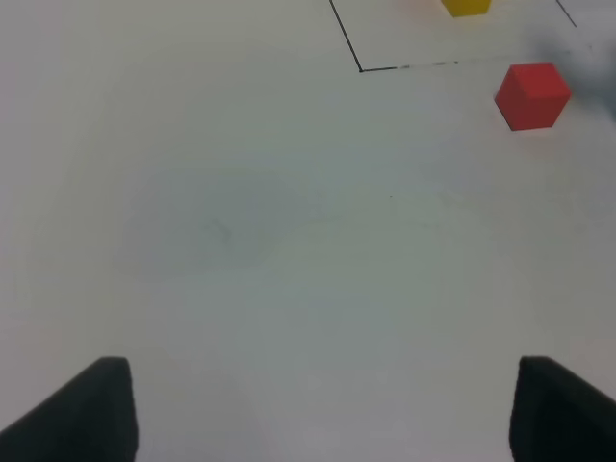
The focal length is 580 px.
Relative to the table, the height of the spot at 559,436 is 23.6 centimetres.
